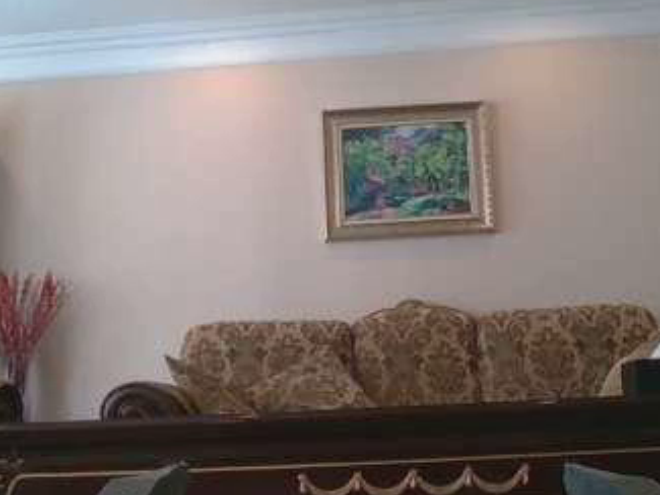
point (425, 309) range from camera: 338 centimetres
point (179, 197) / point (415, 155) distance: 113 centimetres
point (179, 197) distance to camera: 381 centimetres
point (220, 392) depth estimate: 287 centimetres
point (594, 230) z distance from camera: 361 centimetres
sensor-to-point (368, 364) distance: 327 centimetres
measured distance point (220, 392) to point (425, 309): 99 centimetres
